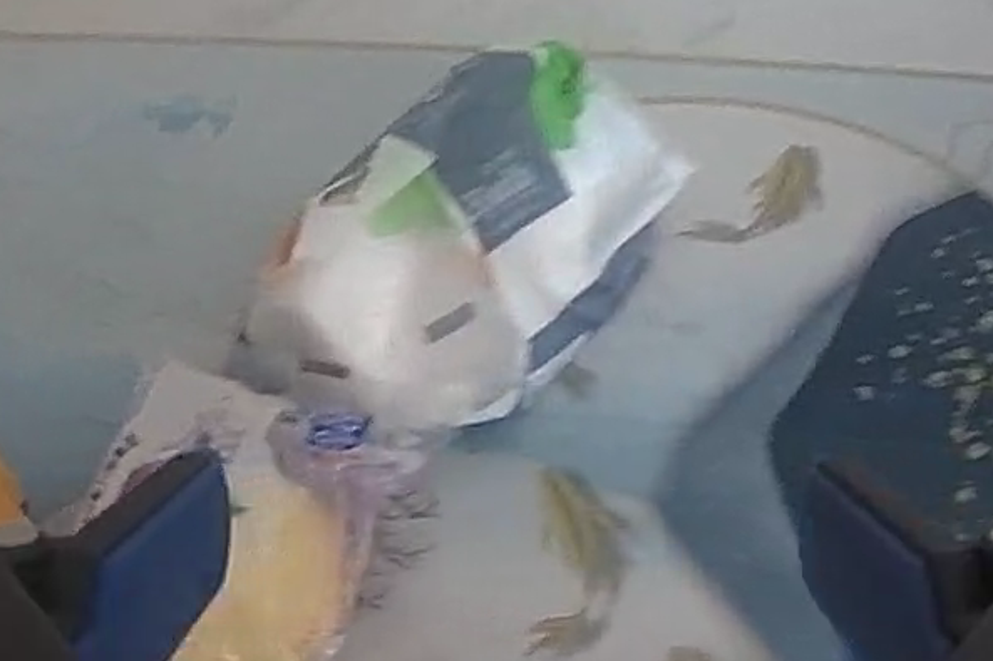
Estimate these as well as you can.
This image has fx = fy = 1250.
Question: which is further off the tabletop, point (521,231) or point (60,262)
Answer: Point (521,231) is higher.

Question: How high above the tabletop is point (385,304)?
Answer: Its height is 0.036 m.

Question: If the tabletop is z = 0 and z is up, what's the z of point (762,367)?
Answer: It's 0.000 m up.

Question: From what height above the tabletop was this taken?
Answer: The camera is at 0.263 m.

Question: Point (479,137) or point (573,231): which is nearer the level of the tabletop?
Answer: Point (573,231) is lower.

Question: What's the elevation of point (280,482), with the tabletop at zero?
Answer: It's 0.044 m up.

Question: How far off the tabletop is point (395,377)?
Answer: Its height is 0.023 m.

